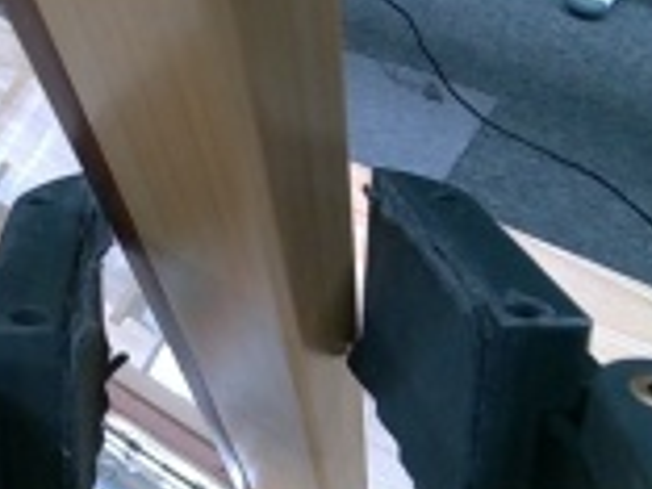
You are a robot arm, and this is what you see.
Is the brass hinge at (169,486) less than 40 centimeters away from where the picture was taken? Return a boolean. True
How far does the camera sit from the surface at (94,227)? 9.1 centimeters.
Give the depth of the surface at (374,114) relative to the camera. 140.2 centimeters.
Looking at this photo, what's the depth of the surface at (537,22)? 157.3 centimeters.
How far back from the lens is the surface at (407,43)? 151.6 centimeters.
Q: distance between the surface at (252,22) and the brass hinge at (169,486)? 17.3 centimeters.
